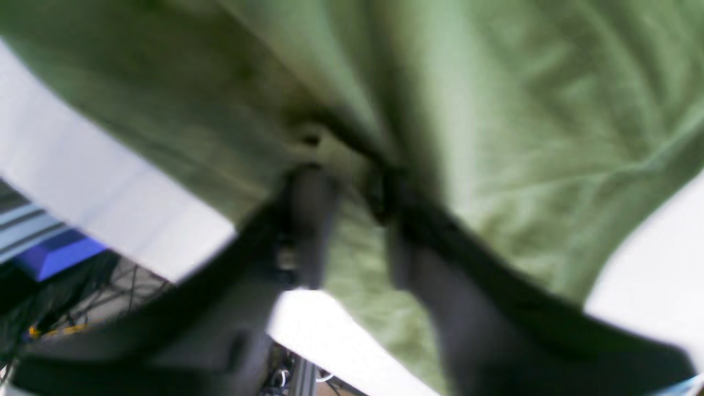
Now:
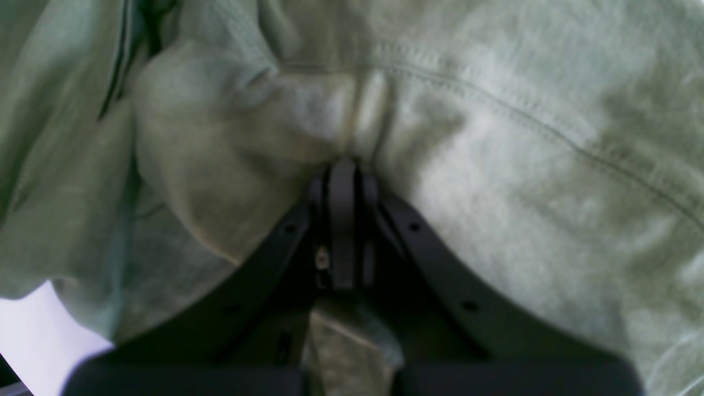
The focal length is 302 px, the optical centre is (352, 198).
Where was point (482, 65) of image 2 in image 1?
out of view
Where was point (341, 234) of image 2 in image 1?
moved
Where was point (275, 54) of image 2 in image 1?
out of view
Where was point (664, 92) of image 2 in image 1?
out of view
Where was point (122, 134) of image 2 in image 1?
out of view
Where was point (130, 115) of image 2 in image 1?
out of view
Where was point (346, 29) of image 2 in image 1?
out of view
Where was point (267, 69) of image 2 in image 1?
out of view
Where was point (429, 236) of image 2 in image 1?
on the gripper
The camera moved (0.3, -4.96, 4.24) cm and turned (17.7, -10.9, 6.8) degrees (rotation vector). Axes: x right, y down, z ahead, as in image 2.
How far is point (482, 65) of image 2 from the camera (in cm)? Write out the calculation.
Match in image 1: out of view, so can't triangulate
Depth ~ 10.1 cm
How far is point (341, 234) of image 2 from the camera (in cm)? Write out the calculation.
Match in image 1: it moved, so can't triangulate
Depth ~ 9.5 cm
